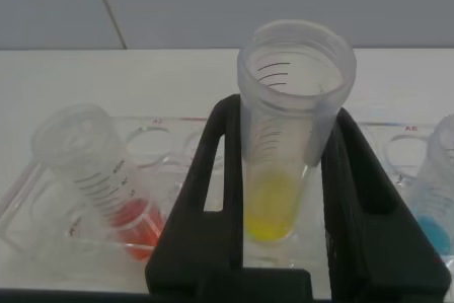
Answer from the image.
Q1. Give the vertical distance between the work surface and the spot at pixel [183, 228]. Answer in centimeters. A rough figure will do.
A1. 14 cm

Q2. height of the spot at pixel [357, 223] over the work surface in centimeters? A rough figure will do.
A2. 14 cm

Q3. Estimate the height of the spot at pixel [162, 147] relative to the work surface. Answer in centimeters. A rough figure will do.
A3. 0 cm

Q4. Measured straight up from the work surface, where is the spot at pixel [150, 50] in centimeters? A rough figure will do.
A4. 0 cm

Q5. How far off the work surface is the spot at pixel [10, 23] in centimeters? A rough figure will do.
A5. 4 cm

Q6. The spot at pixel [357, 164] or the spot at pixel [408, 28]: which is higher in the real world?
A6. The spot at pixel [357, 164]

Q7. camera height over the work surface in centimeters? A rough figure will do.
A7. 21 cm

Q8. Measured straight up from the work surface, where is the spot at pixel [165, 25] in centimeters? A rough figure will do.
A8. 3 cm

